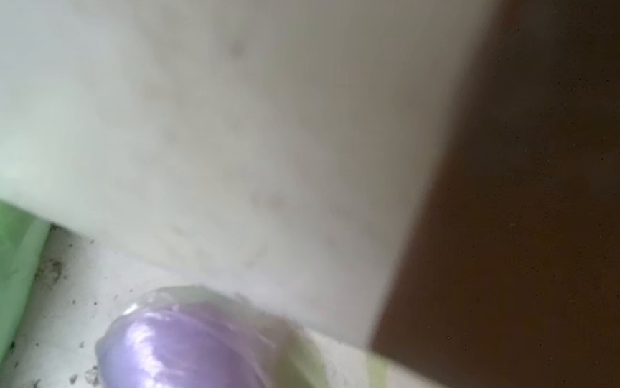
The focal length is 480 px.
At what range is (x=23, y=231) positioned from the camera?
0.13 meters

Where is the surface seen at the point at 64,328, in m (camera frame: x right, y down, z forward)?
(-0.072, 0.037, 0.133)

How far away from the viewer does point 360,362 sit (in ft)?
0.42

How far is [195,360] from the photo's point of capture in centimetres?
9.9

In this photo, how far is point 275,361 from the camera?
0.13 m

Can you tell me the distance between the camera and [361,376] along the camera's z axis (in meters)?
0.13

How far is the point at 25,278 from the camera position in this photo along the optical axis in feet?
0.43

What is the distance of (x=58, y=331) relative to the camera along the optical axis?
0.13m

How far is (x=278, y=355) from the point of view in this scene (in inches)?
5.09

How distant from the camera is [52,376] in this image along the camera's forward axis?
126 millimetres
